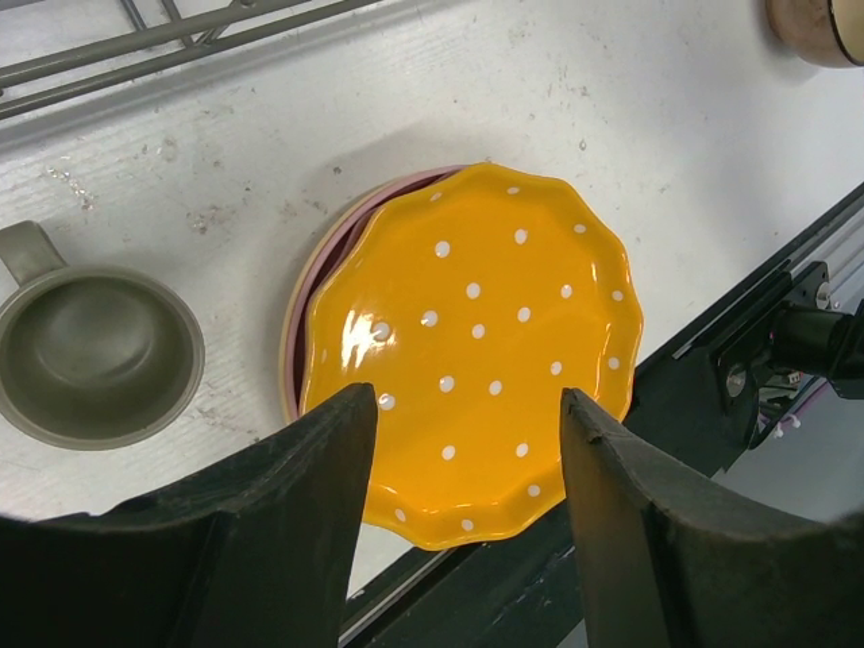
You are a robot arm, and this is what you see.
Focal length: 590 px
1. Which edge of the photo, left or right, is the grey-green cup farther from? Answer in JSON.
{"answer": "right"}
2. Suppose you trimmed away the left half of the picture. Would most of the grey-green cup remain? Answer in JSON.
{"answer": "no"}
3. Which edge of the photo, left or right, is the rack @ (189,33) farther from? Answer in JSON.
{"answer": "right"}
